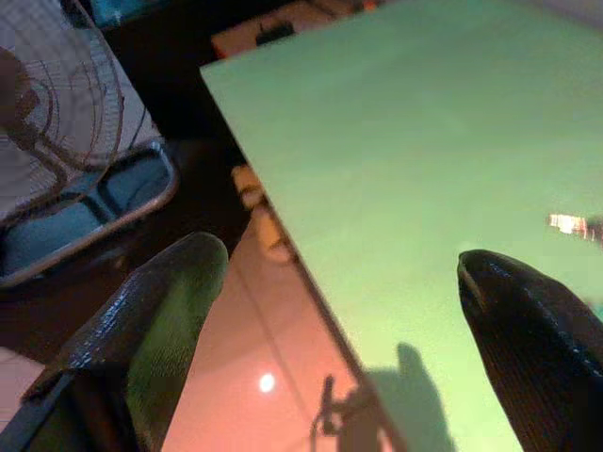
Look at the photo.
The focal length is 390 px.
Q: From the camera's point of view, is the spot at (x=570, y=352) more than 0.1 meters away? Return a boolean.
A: false
